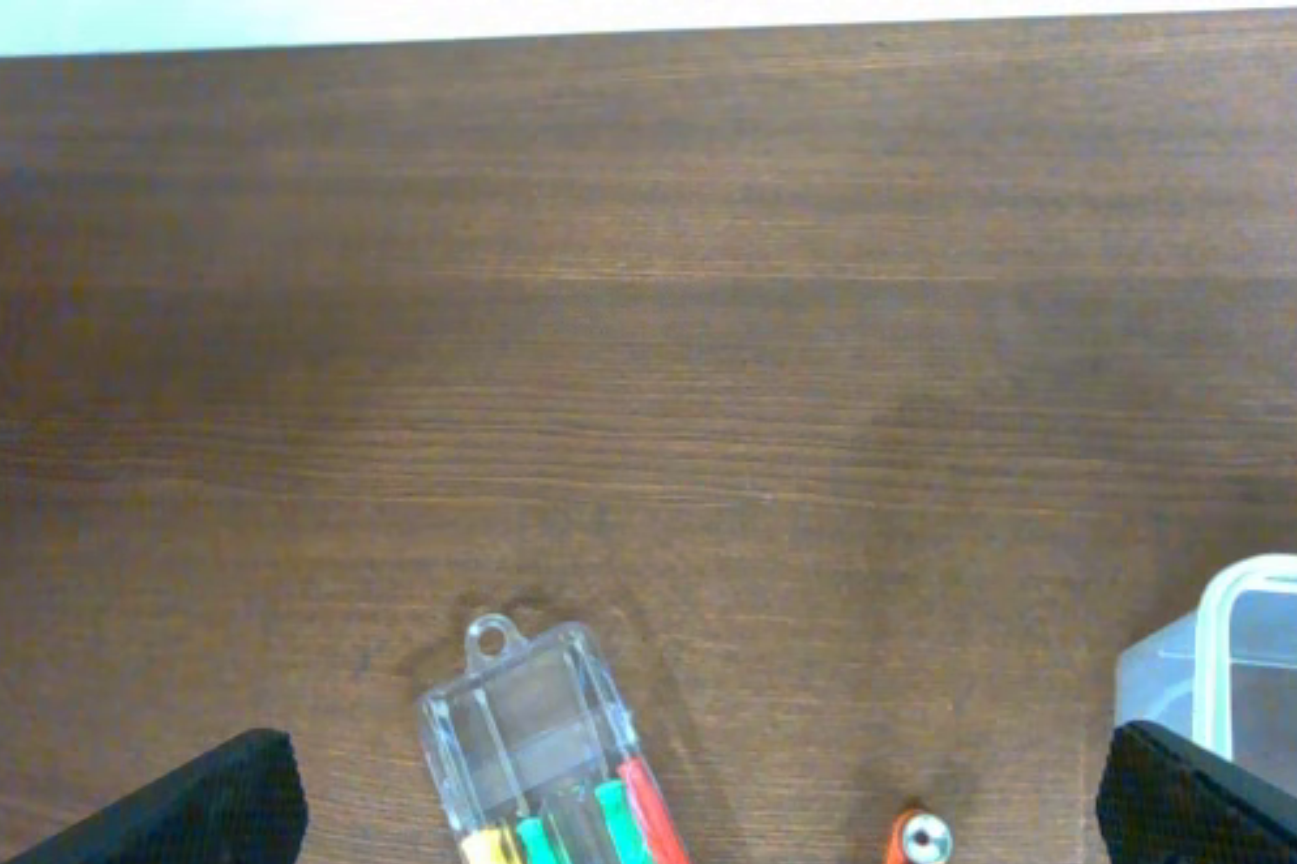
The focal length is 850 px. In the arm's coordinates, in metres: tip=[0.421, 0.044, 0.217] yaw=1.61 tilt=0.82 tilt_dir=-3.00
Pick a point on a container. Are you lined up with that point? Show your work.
Container: pixel (575, 857)
Where the gripper would land if lowered vertically: (770, 788)
Gap right in the image ~ -0.068 m
Gap up in the image ~ -0.023 m
Image right, in the arm's axes = (cos(yaw), sin(yaw)) = (cos(1.61), sin(1.61)) = (-0.039, 0.999)
Image up, in the arm's axes = (-sin(yaw), cos(yaw)) = (-0.999, -0.039)
Move = gap right * image right + gap up * image up = -0.068 * (-0.039, 0.999) + (-0.023) * (-0.999, -0.039) = (0.026, -0.067) m
Target = tip + move = (0.421, 0.044) + (0.026, -0.067) = (0.447, -0.023) m
Distance to move = sqrt(0.026**2 + (-0.067)**2) = 0.072 m
Lined up (within 0.02 m)? 0.072 >= 0.02, so no
